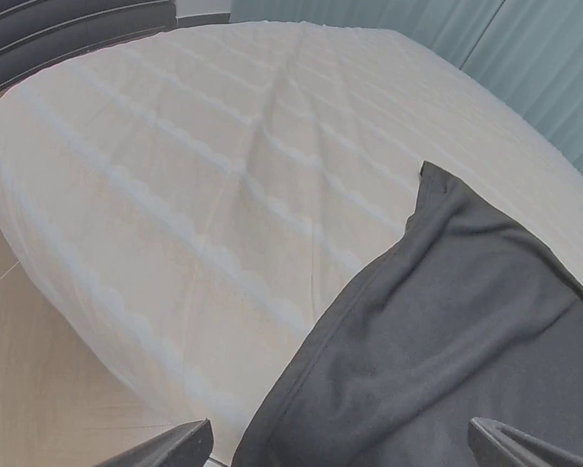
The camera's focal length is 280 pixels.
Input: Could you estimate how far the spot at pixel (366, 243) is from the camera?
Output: about 24.9 centimeters
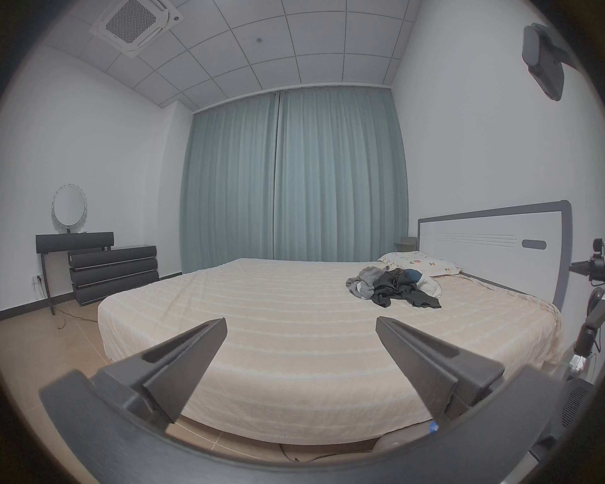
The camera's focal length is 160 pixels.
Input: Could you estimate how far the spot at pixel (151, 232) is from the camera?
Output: about 182.9 centimeters
